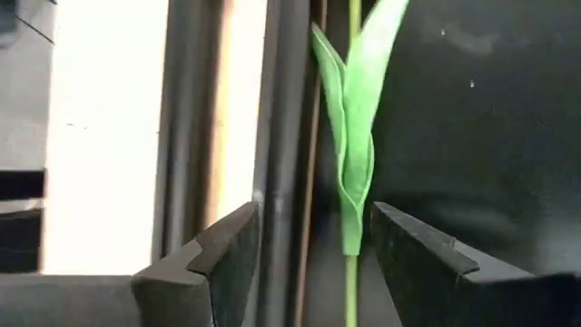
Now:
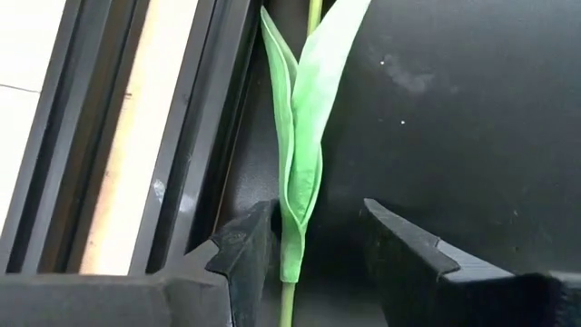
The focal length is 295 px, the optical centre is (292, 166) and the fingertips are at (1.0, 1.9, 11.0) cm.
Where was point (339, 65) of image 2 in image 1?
[381, 64]
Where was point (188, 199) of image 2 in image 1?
[283, 201]
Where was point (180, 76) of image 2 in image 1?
[260, 103]
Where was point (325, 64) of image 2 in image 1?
[369, 64]
